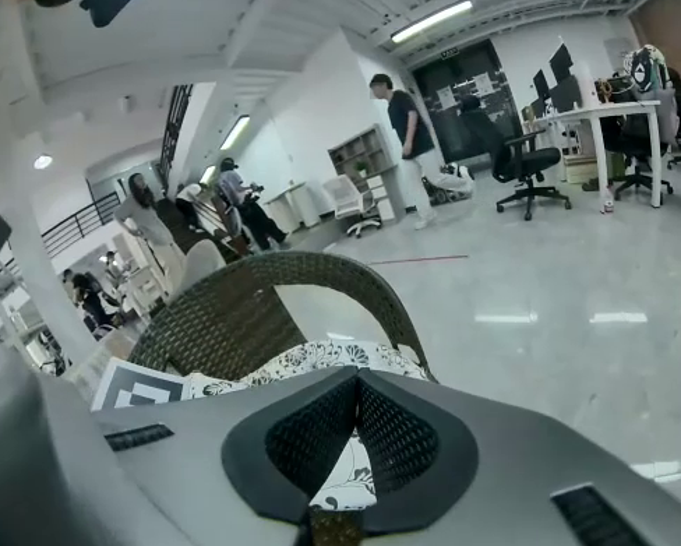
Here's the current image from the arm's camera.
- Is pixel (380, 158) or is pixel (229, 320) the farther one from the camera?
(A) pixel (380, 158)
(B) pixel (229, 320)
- (A)
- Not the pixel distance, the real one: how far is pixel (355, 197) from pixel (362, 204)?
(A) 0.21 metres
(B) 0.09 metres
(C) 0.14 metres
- (C)
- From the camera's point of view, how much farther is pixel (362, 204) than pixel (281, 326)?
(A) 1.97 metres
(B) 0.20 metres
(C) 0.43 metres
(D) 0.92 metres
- (A)
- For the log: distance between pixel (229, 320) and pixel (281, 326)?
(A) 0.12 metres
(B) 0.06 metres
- (A)
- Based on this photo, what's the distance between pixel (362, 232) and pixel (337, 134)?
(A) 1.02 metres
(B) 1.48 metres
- (B)
